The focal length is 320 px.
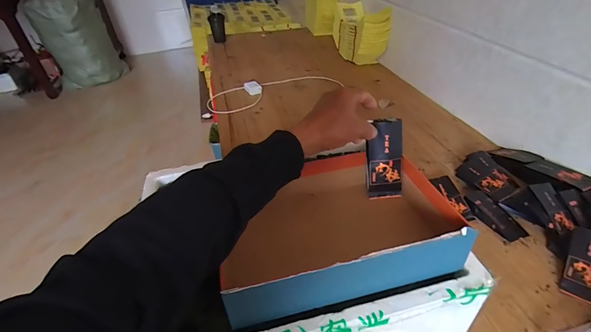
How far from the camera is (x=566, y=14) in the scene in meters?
0.66

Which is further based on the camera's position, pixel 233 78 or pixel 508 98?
pixel 233 78

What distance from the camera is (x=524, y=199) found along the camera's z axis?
666 millimetres

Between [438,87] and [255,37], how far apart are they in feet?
3.77

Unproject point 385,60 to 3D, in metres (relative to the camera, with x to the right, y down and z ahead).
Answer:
(0.390, -0.458, 1.387)

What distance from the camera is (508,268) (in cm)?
60.3

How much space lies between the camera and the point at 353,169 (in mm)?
565

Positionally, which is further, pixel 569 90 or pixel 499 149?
pixel 499 149

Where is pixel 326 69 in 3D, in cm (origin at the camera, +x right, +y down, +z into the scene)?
(13.7, -42.5, 140.8)

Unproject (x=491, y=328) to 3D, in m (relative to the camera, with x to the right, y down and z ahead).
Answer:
(0.308, 0.256, 0.513)

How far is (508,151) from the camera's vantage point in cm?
83.9

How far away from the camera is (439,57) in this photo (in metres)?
1.06

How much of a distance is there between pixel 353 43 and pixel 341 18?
0.20 m

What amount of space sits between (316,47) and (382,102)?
26.70 inches

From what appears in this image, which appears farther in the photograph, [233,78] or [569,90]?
[233,78]

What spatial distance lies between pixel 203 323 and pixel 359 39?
4.097 ft

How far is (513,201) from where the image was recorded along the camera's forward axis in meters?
0.69

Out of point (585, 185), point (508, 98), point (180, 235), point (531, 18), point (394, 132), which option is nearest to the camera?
point (180, 235)

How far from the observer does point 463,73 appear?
96.9cm

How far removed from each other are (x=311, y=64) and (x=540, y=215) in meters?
1.09

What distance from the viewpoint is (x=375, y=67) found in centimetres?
143.8

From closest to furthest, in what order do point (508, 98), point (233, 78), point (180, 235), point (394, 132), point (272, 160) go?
point (180, 235) → point (272, 160) → point (394, 132) → point (508, 98) → point (233, 78)

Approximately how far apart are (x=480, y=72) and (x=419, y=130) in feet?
0.74
